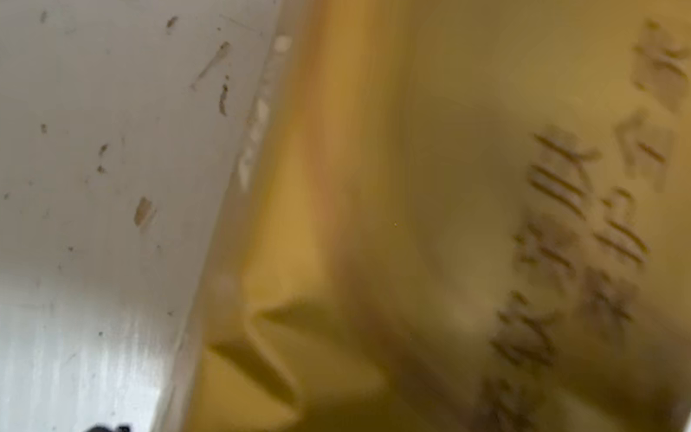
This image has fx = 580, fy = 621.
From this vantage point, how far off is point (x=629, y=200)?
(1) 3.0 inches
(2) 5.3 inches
(1) 3.0 inches
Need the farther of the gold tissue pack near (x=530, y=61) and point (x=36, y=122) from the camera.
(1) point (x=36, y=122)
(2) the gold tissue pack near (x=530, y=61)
(1) point (x=36, y=122)
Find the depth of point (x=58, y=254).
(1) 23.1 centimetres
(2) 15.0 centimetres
(2) 15.0 centimetres
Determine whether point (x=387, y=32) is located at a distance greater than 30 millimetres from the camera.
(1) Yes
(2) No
(1) Yes
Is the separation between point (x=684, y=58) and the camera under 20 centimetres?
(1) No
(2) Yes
(2) Yes
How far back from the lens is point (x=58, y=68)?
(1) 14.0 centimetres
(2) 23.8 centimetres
(1) 14.0 centimetres
